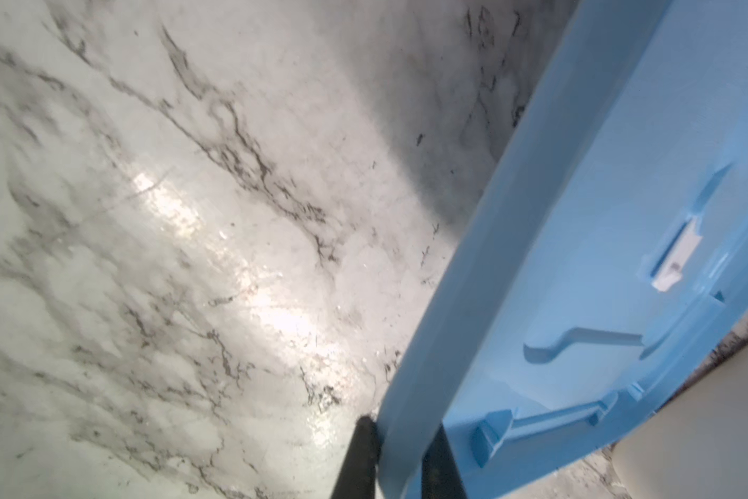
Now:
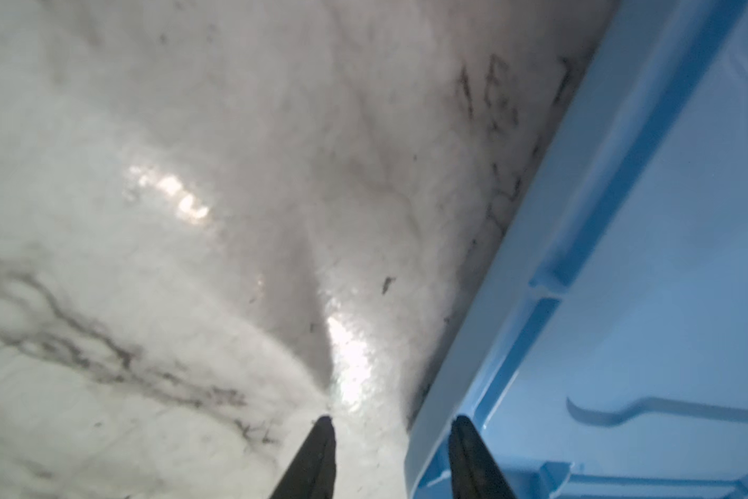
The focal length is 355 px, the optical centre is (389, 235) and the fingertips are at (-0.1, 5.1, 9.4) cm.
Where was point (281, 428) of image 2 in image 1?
[342, 248]
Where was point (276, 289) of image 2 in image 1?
[358, 133]
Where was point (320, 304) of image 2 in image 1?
[381, 147]
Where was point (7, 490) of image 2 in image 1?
[158, 276]
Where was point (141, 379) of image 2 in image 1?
[268, 190]
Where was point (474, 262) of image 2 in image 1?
[470, 130]
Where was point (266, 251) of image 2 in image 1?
[358, 105]
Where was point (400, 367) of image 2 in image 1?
[421, 207]
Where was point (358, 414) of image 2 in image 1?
[392, 243]
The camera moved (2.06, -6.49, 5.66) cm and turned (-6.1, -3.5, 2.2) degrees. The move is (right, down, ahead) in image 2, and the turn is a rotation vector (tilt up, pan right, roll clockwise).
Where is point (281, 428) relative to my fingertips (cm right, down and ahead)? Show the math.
In image 1: (342, 248)
Lens distortion: small
Without the rotation = (342, 248) rotated by (6.1, 3.5, -2.2) degrees = (364, 212)
Disparity in y = 212 - 428 = -216 px
Pixels from centre = 212 - 235 = -23 px
Depth = (focal length × move down - pixels from centre × move ahead) / disparity = (355 × (-6.49) - (-23) × 5.66) / (-216) = (-2303.95 - (-130.18)) / (-216) = -2173.77 / (-216) = 10.1 cm
Right of the camera ≈ -3.0 cm
Down from the camera ≈ 5.2 cm
Offset = (right, down, depth) - fingertips = (-3.0, 5.2, 10.1) - (-0.1, 5.1, 9.4) = (-2.9, 0.1, 0.7) cm
Is that point where the fingertips would close? maybe
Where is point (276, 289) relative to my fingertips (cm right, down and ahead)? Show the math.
In image 1: (358, 133)
Lens distortion: small
Without the rotation = (358, 133) rotated by (6.1, 3.5, -2.2) degrees = (374, 92)
Disparity in y = 92 - 289 = -197 px
Pixels from centre = 92 - 235 = -143 px
Depth = (focal length × move down - pixels from centre × move ahead) / disparity = (355 × (-6.49) - (-143) × 5.66) / (-197) = (-2303.95 - (-809.38)) / (-197) = -1494.57 / (-197) = 7.6 cm
Right of the camera = (x - centre x) × depth / focal length = (276 - 389) × 7.6 / 355 = -2.4 cm
Down from the camera = (y - centre y) × depth / focal length = (289 - 235) × 7.6 / 355 = 1.2 cm
Offset = (right, down, depth) - fingertips = (-2.4, 1.2, 7.6) - (-0.1, 5.1, 9.4) = (-2.3, -3.9, -1.8) cm
Is that point where the fingertips would close? no
